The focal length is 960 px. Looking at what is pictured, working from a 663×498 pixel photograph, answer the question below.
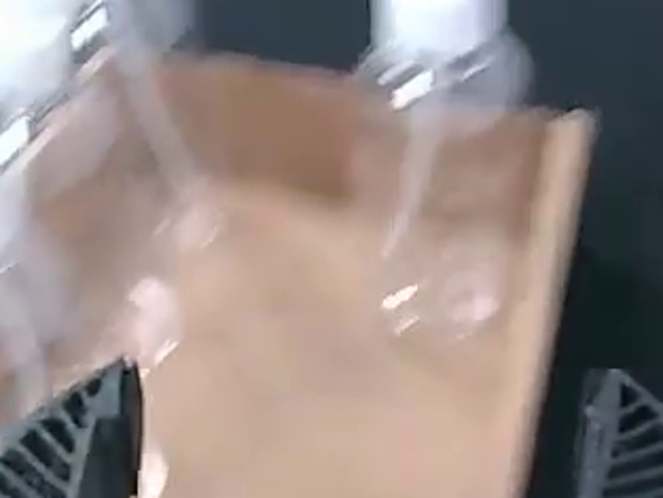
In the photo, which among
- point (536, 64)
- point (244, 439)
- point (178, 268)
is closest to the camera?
point (244, 439)

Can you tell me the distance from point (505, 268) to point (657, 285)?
0.04 meters

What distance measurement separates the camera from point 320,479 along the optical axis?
253 millimetres

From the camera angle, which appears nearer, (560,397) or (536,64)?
(560,397)

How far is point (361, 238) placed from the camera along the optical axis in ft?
0.98

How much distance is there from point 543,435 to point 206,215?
0.12 m

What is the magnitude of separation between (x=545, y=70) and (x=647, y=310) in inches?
3.99

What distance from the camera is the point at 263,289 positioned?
0.957 ft

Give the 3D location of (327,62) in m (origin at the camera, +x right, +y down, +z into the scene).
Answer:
(-0.002, -0.069, 0.354)

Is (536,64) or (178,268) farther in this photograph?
(536,64)

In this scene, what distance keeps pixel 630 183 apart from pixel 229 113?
0.12 meters

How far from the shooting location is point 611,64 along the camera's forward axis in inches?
13.37

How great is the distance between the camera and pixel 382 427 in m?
0.26

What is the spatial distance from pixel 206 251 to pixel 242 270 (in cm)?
1.5

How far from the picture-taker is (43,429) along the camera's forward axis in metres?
0.11

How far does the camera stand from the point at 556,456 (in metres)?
0.25

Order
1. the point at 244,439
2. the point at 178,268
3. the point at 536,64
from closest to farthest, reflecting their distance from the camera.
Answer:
the point at 244,439 < the point at 178,268 < the point at 536,64

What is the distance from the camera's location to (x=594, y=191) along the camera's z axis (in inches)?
12.05

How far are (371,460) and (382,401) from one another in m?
0.02

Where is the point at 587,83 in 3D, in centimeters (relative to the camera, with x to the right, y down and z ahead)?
(8.6, -5.6, 33.4)

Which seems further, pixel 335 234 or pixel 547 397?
pixel 335 234

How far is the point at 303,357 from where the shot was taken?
0.28 meters

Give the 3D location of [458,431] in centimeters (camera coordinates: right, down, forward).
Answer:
(3.3, 4.8, 25.8)
